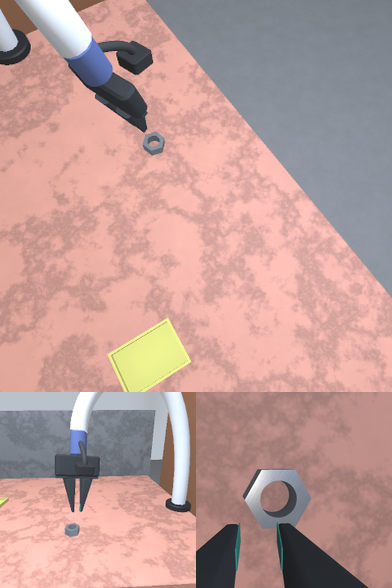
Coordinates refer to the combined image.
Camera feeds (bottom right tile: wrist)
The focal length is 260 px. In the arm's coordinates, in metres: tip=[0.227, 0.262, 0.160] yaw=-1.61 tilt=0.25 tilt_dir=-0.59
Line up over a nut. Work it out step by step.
Nut: pixel (293, 503)
Going straight down, the gripper lands at: (246, 509)
Gap right in the image ≈ 0.031 m
Gap up in the image ≈ 0.006 m
Image right, in the arm's axes = (cos(yaw), sin(yaw)) = (cos(-1.61), sin(-1.61)) = (-0.039, -0.999)
Image up, in the arm's axes = (-sin(yaw), cos(yaw)) = (0.999, -0.039)
Move = gap right × image right + gap up × image up = 0.031 × (-0.039, -0.999) + 0.006 × (0.999, -0.039) = (0.005, -0.031) m
New position = tip + move = (0.227, 0.262) + (0.005, -0.031) = (0.232, 0.231) m
Length of the move = √(0.005² + (-0.031)²) = 0.031 m
Lined up already (within 0.02 m)? 0.031 ≥ 0.02, so no
